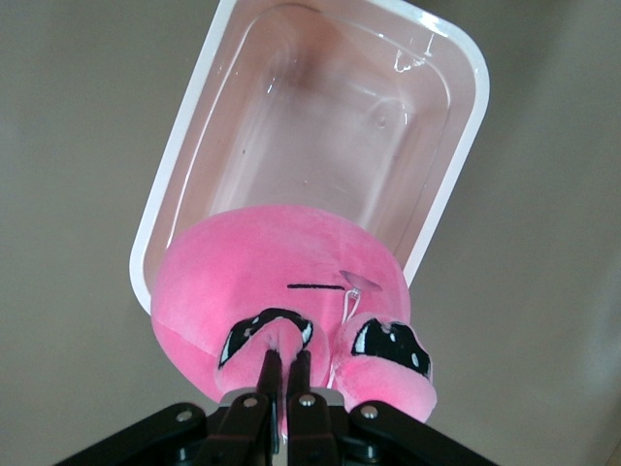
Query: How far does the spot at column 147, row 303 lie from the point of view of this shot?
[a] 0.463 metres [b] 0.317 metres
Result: [b] 0.317 metres
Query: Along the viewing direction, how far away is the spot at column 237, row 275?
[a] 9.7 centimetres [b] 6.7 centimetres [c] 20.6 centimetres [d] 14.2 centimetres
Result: [c] 20.6 centimetres
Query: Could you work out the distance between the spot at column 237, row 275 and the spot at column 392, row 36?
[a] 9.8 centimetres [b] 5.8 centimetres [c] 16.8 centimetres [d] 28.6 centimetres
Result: [d] 28.6 centimetres
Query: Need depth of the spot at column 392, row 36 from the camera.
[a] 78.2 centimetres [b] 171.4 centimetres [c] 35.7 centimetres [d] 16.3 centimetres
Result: [c] 35.7 centimetres
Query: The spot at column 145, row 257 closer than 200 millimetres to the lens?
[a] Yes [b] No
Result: [b] No
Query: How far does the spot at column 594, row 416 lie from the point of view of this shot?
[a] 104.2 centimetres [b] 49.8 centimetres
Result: [b] 49.8 centimetres
